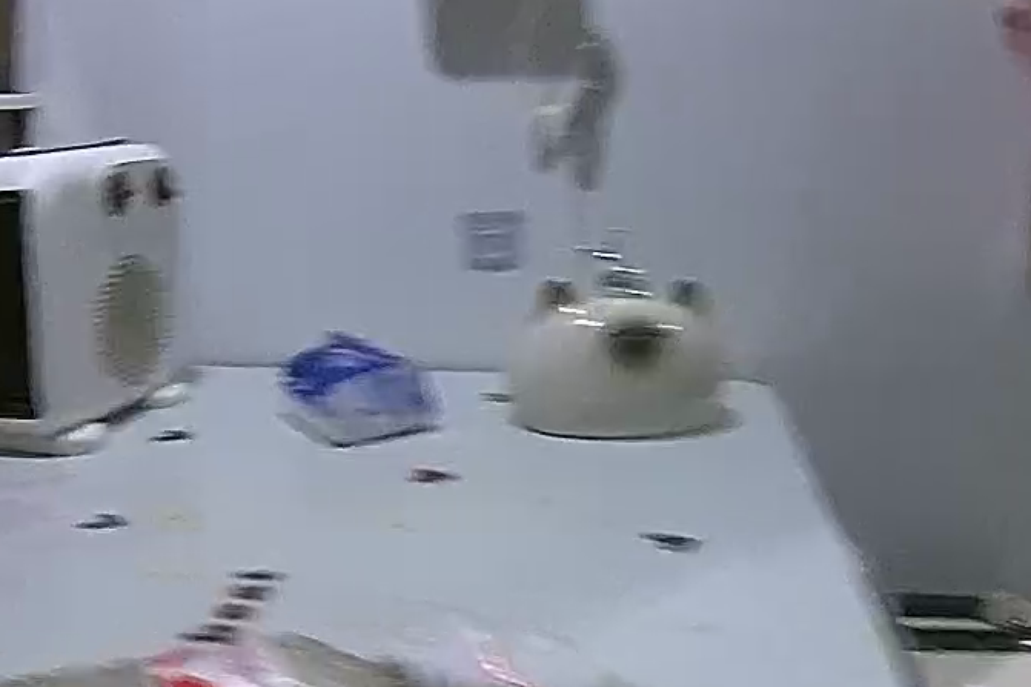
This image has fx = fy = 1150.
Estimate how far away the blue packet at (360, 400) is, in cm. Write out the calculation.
True span ≈ 8.5 cm
Opposite edges: (346, 336), (369, 439)
Span in the image = √((369 - 346)² + (439 - 336)²) = 106 px
Depth = focal length · true span / span in the image = 1150 · 8.5 / 106 = 92.2 cm
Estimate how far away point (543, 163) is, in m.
1.044
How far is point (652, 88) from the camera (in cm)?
101.3
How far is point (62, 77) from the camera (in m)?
1.038
